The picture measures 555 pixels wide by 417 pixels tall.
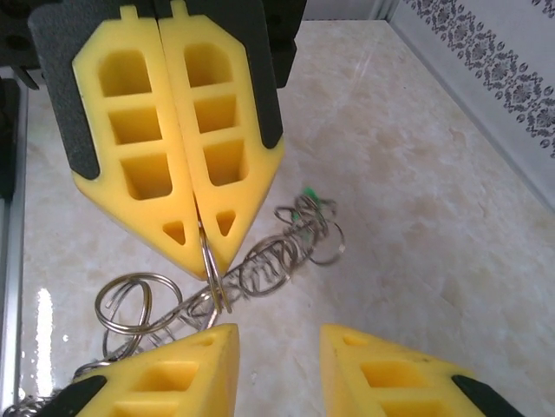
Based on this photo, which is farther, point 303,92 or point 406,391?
point 303,92

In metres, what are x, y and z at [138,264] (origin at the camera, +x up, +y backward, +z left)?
(-0.056, -0.365, 0.150)

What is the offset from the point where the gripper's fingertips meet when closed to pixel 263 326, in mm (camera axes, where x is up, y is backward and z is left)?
(-83, -261, 16)

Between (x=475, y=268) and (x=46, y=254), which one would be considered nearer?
(x=46, y=254)

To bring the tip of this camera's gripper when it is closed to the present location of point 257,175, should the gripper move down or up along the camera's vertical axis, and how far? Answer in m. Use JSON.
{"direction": "up", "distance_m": 0.045}

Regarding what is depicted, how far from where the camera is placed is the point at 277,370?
333mm

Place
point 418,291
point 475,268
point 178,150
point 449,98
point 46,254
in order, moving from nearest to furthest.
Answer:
point 178,150 < point 46,254 < point 418,291 < point 475,268 < point 449,98

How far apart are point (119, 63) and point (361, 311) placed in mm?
361

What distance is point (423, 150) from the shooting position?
0.551m

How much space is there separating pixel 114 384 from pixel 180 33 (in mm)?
76

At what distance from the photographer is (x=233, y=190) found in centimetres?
8.5

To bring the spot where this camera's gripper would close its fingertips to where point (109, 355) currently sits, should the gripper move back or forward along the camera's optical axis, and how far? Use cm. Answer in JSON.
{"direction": "forward", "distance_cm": 21.9}

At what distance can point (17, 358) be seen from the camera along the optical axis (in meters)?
0.300

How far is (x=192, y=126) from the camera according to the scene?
8.1 cm

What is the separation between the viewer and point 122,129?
0.083 metres

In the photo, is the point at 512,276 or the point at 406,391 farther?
the point at 512,276

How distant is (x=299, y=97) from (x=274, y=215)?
0.242m

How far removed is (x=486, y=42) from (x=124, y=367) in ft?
2.499

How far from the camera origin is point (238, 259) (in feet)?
1.280

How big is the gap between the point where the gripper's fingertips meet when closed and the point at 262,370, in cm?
26.6

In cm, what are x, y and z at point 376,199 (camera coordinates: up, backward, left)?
(1.8, -47.6, -13.8)

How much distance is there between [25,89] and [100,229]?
0.261 m

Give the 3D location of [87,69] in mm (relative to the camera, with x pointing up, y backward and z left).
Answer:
(31, -75, 42)

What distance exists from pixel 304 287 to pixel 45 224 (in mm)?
294

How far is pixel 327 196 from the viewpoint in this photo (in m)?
0.463

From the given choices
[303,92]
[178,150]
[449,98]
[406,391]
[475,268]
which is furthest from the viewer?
[449,98]

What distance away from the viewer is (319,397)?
32.6 cm
